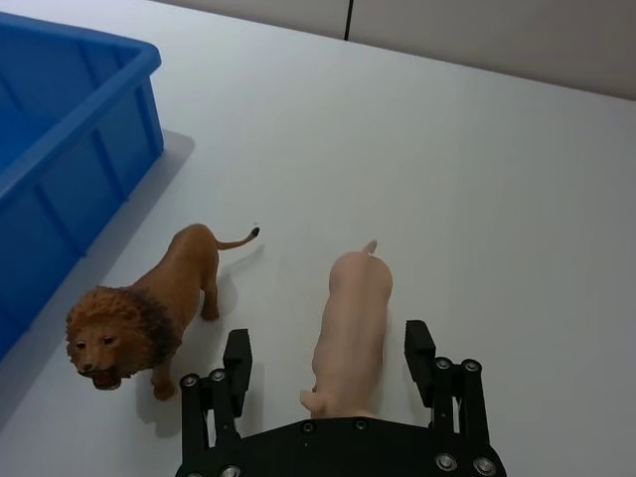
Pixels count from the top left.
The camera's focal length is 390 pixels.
The white table at (497, 178) sits 0.308 m from the camera.
The pale pink pig doll at (354, 317) lies at roughly 0.170 m from the camera.
The image puts the brown lion doll at (148, 302) at a depth of 0.136 m.
Depth comparison of the surface at (408, 238) and the box at (71, 148): the farther is the surface at (408, 238).
In this image, the depth of the surface at (367, 32) is roughly 0.440 m.
Of the surface at (116, 109) and the surface at (165, 356), the one with the larger depth is the surface at (116, 109).
